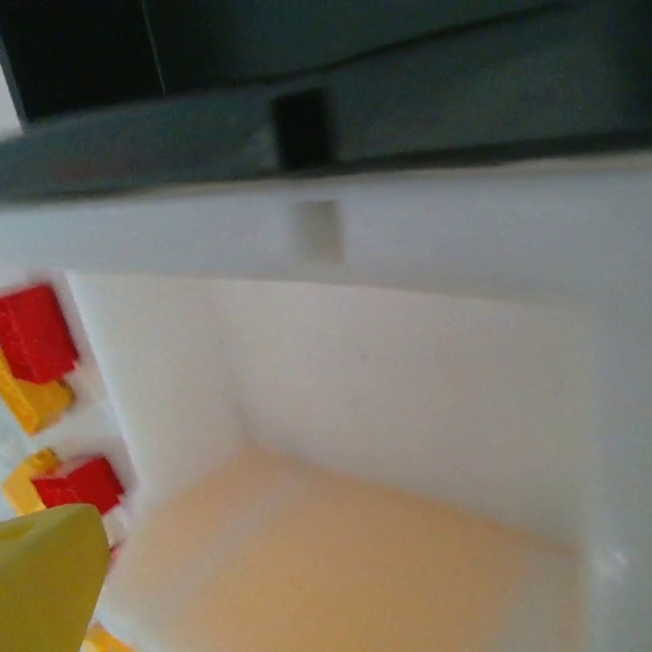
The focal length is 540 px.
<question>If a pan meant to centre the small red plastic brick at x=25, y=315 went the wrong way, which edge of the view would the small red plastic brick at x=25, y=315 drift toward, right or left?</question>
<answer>left</answer>
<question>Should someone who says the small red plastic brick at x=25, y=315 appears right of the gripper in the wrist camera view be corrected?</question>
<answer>yes</answer>
